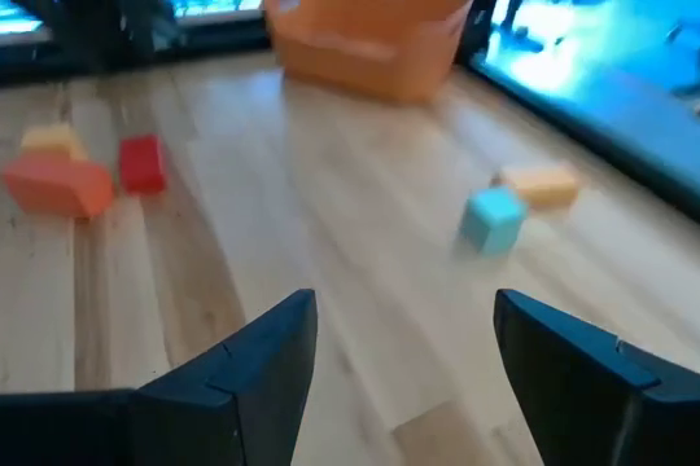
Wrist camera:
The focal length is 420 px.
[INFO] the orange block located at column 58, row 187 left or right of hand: Left.
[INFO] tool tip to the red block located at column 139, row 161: 297mm.
